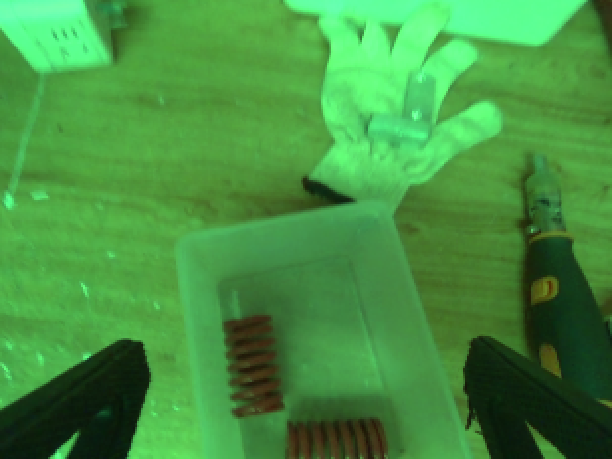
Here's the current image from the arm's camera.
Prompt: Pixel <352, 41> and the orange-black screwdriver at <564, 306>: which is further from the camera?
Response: pixel <352, 41>

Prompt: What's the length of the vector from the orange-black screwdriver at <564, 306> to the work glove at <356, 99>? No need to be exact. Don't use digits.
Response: two hundred four millimetres

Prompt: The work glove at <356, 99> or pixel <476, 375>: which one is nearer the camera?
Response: pixel <476, 375>

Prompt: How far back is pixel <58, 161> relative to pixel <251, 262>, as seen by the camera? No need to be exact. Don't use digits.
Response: thirty-eight millimetres

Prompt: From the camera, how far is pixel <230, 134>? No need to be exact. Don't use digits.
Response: two hundred eighty-three millimetres

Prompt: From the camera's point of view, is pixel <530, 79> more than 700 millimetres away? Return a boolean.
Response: false

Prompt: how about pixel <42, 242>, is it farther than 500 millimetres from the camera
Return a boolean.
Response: false

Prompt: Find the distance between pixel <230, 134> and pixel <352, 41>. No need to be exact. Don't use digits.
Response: one hundred twenty-eight millimetres

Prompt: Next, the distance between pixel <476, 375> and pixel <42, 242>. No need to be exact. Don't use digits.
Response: two hundred sixty-three millimetres

